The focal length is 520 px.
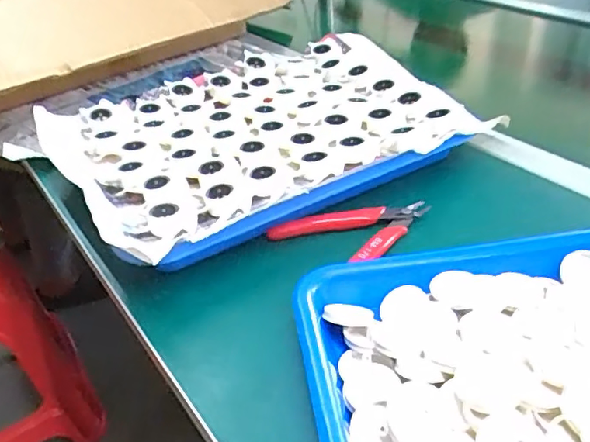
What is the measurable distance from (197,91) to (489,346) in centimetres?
38.8

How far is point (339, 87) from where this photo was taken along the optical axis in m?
0.539

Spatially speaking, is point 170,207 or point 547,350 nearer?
point 547,350

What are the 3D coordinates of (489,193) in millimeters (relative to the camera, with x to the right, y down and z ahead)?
(164, -23, 442)

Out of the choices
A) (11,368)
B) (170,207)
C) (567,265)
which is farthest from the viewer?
(11,368)

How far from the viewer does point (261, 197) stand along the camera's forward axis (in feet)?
1.345

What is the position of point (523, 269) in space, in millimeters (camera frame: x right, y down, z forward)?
(151, 32, 347)

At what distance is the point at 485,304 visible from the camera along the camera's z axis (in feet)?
1.046

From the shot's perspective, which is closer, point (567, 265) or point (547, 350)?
point (547, 350)

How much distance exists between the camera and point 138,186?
1.368ft

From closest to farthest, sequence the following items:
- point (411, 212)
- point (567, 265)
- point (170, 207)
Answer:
point (567, 265) → point (170, 207) → point (411, 212)

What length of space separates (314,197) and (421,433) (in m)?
0.192

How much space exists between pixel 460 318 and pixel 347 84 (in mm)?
315

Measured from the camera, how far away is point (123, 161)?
45.1 centimetres

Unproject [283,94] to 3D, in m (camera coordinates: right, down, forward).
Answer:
(-0.011, -0.126, 0.524)

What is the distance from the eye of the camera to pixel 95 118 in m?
0.504

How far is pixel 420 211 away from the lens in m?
0.416

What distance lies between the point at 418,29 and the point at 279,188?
1214 millimetres

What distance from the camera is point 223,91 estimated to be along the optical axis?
54.2cm

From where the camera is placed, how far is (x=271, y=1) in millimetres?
651

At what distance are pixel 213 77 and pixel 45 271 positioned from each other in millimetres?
875

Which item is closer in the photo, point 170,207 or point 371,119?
point 170,207
